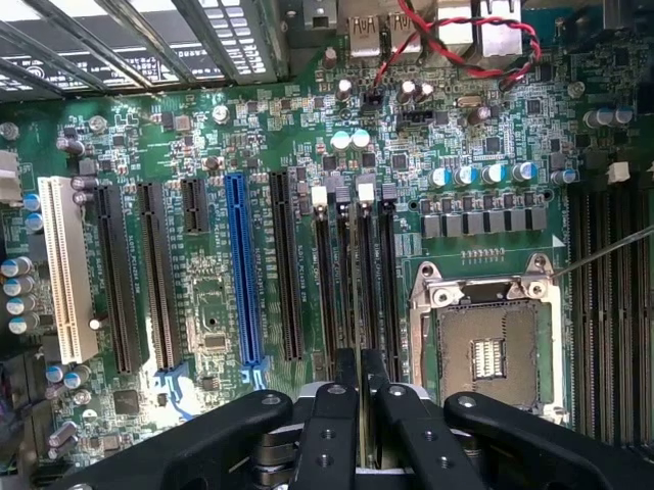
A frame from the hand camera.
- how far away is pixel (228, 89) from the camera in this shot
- 19.1cm
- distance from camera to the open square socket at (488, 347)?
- 20.1cm
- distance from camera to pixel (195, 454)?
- 8.2cm
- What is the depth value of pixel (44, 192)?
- 17.8cm
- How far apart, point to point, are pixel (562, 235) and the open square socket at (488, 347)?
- 6.7cm
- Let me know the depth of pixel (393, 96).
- 19.1cm
